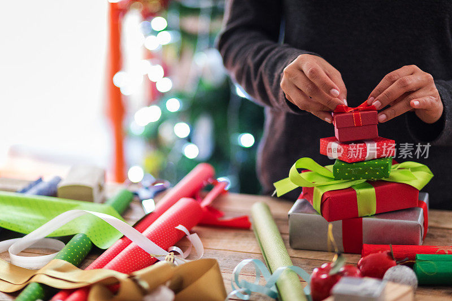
[request] camera to the green ribbon bow located at (360, 186) distance pls
In cm, please. No need to be exact.
[reply] About 83 cm.
[request] Depth estimate for the silver gift box located at (372, 227), please. In cm, please. No need to be exact.
[reply] About 82 cm.
[request] check: width of the red wrapping paper roll located at (161, 207) < 13 cm?
[reply] Yes.
[request] Find which of the red gift box located at (350, 200) and the red wrapping paper roll located at (161, 207) lies farther from the camera.
[reply] The red wrapping paper roll.
